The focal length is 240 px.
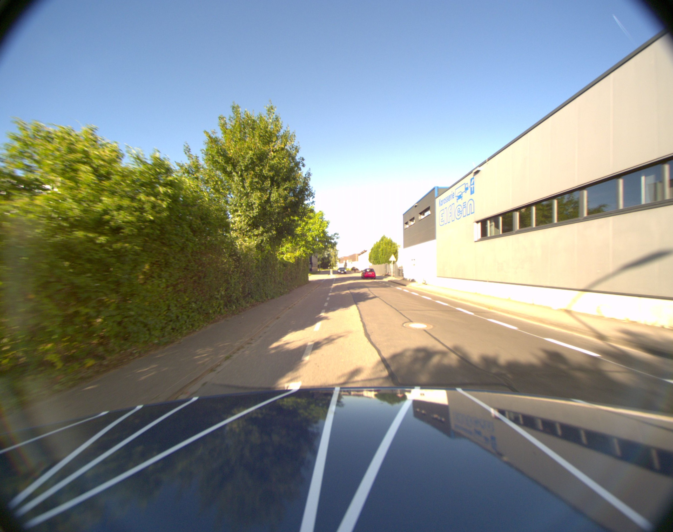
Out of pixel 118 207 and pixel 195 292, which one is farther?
pixel 195 292

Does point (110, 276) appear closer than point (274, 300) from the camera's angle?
Yes

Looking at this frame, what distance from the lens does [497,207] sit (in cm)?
1191

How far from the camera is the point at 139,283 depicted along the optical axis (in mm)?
4506

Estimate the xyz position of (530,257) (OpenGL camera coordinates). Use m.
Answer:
(8.03, 0.45, -9.86)

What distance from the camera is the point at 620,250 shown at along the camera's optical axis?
6662 mm

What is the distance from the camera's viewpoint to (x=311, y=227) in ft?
69.2

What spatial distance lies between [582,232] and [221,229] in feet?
37.6

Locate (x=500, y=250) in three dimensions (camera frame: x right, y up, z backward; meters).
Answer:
(8.03, 0.90, -11.65)

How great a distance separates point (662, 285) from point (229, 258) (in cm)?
1192

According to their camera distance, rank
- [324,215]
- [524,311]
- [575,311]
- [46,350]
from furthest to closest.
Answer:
[324,215] > [524,311] > [575,311] > [46,350]

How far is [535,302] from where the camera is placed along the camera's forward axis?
9611 mm

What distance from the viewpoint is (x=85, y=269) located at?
3.58m

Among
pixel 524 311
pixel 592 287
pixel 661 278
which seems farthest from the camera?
pixel 524 311

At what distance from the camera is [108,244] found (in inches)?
169

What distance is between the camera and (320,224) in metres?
22.1

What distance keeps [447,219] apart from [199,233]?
1666cm

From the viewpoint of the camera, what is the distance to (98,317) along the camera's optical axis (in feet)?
12.9

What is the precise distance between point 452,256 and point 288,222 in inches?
458

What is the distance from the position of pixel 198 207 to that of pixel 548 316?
11.9 meters

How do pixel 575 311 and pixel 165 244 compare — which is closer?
pixel 165 244

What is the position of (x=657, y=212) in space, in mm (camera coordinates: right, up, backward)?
(8083, 1430, -5980)

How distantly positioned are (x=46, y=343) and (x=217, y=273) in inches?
169
